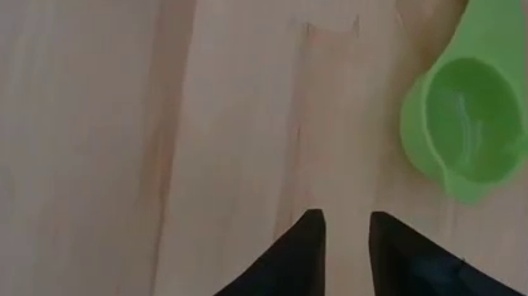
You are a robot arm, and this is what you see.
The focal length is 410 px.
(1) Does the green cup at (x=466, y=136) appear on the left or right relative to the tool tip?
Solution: right
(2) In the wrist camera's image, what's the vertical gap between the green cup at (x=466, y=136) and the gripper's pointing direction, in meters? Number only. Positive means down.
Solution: -0.003
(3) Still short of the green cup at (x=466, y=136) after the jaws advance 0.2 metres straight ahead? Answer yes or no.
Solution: no
